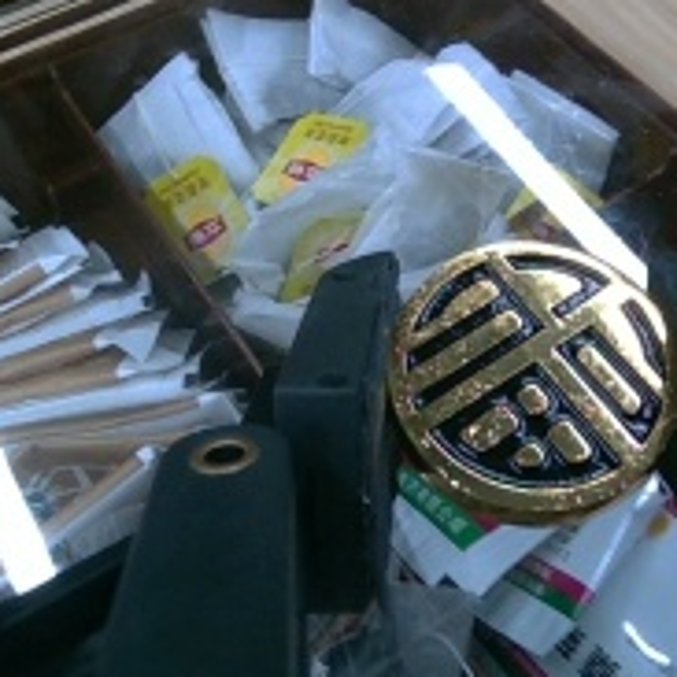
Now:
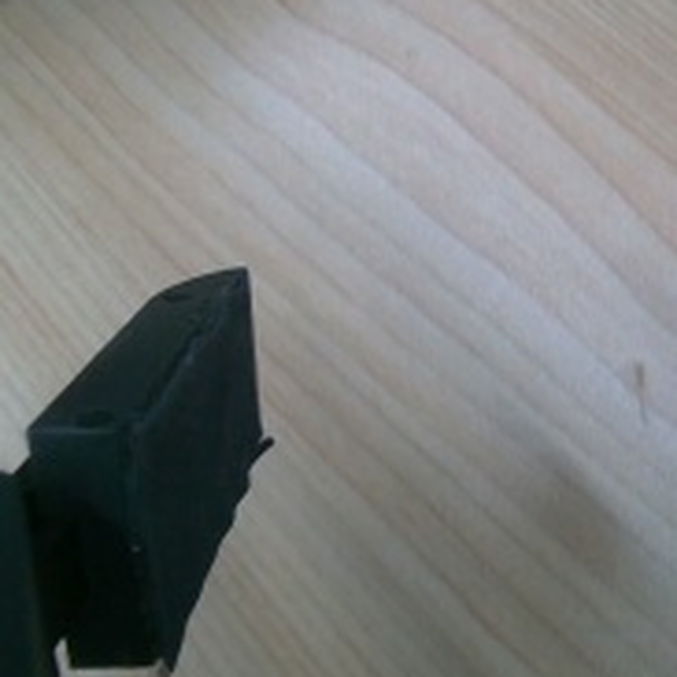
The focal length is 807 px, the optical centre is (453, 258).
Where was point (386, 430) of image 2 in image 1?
out of view
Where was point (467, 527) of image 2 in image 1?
out of view
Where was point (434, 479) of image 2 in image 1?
out of view
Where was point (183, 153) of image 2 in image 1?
out of view
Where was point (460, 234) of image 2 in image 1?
out of view
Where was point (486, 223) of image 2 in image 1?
out of view
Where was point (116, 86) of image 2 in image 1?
out of view
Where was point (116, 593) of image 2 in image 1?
on the gripper
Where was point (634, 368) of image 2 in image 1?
out of view
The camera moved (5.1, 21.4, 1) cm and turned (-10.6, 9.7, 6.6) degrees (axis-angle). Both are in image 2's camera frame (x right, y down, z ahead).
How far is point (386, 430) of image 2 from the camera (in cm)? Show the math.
In image 1: out of view, so can't triangulate
Depth ≈ 13.0 cm
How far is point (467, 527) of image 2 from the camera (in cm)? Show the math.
In image 1: out of view, so can't triangulate
Depth ≈ 12.5 cm
